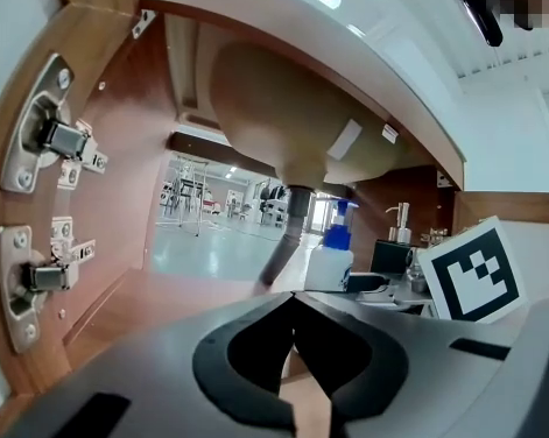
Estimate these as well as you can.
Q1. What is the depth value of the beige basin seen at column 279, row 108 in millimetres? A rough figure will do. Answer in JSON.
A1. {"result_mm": 193}

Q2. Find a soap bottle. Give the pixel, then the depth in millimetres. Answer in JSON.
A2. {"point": [332, 261], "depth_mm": 167}

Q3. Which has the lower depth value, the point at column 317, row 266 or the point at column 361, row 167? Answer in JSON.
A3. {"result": "point at column 317, row 266"}

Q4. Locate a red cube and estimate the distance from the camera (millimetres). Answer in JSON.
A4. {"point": null, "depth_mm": null}

